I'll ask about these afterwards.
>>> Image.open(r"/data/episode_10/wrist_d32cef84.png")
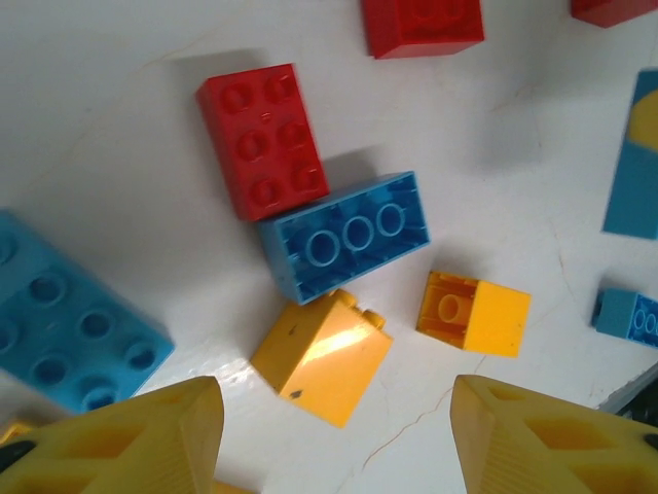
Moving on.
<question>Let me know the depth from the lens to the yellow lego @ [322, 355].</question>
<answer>Maybe 14.0 cm.</answer>
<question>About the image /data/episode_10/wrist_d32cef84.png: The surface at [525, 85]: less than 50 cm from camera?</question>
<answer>yes</answer>
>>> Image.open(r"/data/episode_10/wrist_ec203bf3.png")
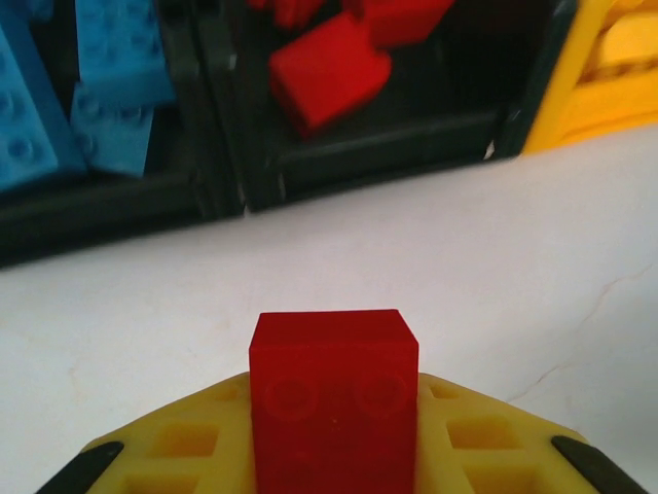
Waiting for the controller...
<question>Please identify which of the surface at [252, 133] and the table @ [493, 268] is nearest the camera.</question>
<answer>That would be the surface at [252, 133].</answer>
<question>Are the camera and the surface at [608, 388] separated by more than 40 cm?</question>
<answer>no</answer>
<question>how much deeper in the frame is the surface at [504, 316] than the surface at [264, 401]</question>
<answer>Close to 13.4 cm.</answer>
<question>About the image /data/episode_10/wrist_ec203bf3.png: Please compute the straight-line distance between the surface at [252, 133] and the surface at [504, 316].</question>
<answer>approx 15.5 cm</answer>
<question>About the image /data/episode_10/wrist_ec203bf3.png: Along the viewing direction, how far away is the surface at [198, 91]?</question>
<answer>It's 11.7 cm away.</answer>
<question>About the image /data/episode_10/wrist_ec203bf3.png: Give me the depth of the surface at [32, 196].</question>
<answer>Maybe 14.2 cm.</answer>
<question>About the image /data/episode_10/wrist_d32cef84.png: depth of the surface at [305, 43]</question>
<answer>The surface at [305, 43] sits about 16.1 cm away.</answer>
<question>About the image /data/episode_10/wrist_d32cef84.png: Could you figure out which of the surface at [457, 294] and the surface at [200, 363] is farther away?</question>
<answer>The surface at [457, 294] is deeper.</answer>
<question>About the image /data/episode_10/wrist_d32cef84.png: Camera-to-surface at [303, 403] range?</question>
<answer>13.8 cm from the camera.</answer>
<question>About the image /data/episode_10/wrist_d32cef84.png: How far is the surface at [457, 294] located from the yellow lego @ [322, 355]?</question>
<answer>About 7.9 cm.</answer>
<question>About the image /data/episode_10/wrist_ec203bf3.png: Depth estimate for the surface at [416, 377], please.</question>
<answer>Estimated at 7.4 cm.</answer>
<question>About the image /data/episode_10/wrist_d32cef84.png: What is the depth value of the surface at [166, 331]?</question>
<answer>Looks like 14.4 cm.</answer>
